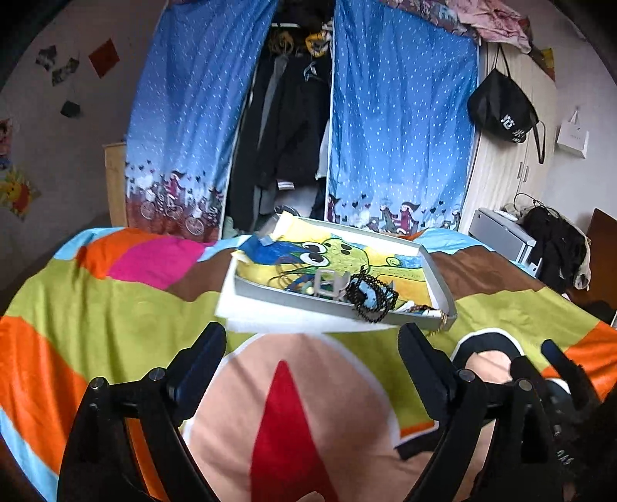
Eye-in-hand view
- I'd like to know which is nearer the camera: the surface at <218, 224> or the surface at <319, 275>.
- the surface at <319, 275>
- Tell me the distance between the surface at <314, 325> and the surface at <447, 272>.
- about 332 millimetres
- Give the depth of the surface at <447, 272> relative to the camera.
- about 454 millimetres
